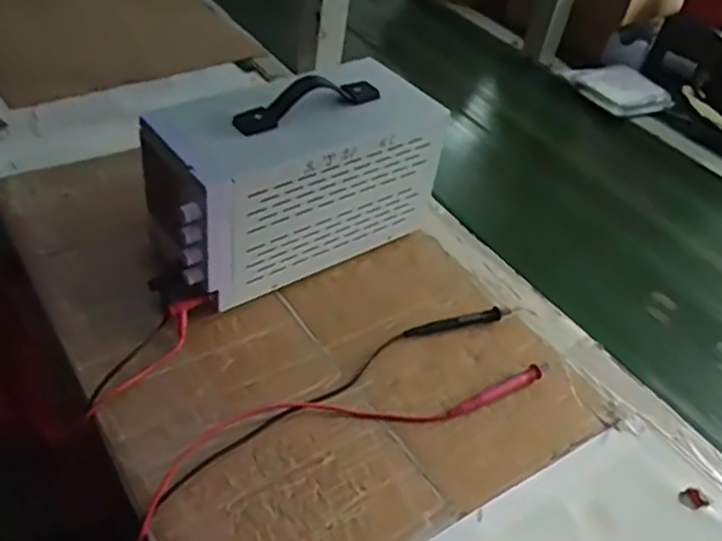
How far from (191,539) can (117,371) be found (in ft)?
0.52

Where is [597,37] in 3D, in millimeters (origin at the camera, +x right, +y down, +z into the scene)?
(384, -380, 1165)

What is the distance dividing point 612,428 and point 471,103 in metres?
0.92

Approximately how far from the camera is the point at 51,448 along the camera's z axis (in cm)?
126.0

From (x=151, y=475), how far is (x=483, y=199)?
1030 mm

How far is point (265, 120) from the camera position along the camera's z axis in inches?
23.76

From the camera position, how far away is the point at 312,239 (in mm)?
665

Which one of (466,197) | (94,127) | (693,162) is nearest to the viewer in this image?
(94,127)

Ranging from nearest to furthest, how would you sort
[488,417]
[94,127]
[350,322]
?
1. [488,417]
2. [350,322]
3. [94,127]

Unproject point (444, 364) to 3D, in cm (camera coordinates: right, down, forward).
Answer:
(7.5, 8.6, 64.3)

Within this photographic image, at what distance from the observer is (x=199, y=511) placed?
504 mm

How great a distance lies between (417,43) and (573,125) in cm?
42.5

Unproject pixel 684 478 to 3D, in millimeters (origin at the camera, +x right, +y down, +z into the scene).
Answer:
(263, 169, 585)

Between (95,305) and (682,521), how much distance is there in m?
0.54

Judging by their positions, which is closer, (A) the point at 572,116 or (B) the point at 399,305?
(B) the point at 399,305

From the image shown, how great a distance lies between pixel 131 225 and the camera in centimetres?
72.0

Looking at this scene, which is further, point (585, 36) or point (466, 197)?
point (466, 197)

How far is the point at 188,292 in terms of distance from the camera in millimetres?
623

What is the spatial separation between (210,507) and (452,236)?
39.9 cm

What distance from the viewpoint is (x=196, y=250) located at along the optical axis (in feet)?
1.92

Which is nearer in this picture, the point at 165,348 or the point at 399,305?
the point at 165,348

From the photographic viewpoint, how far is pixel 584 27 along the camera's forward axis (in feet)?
3.79

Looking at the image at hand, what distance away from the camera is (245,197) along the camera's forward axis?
56.5 centimetres
